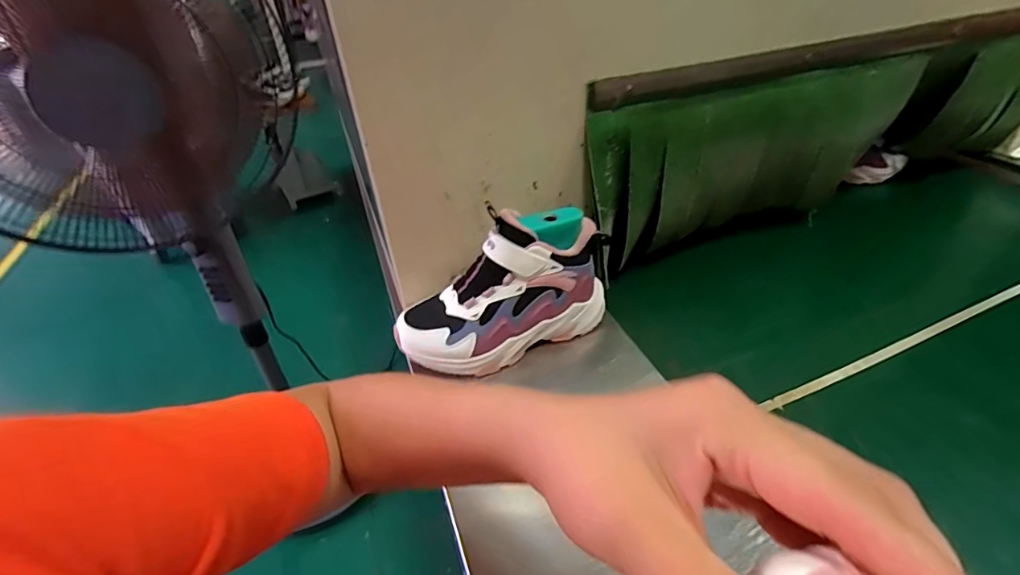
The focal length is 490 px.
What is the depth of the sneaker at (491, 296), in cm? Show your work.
Opposite edges: (398, 316), (604, 315)
Real size parallel to the image plane ≈ 21.4 cm
Size in pixels = √((604 - 398)² + (316 - 315)²) = 206 px
Distance from the camera = focal length · real size / size in pixels = 490 · 21.4 / 206 = 50.9 cm
